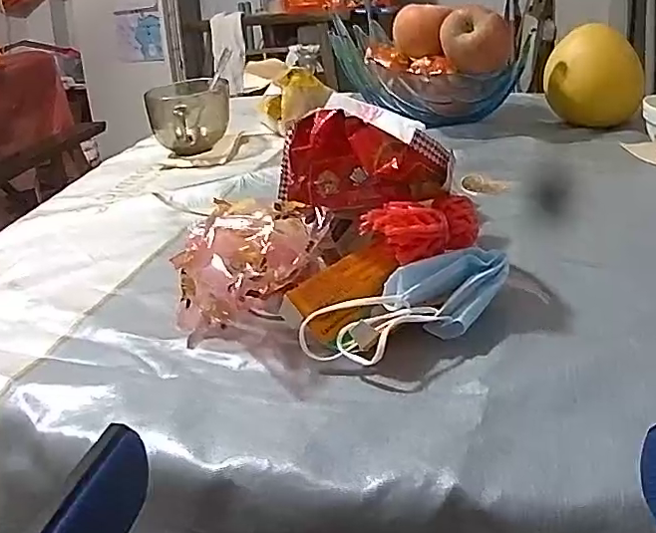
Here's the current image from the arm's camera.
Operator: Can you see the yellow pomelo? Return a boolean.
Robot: true
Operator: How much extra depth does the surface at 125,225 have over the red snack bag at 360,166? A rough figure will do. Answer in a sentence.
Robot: The extra depth of the surface at 125,225 over the red snack bag at 360,166 is 16 cm.
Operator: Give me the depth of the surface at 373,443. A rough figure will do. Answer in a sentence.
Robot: Measured from the camera, the surface at 373,443 is 26 cm away.
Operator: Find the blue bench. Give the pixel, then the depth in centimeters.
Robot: I can't spot any blue bench.
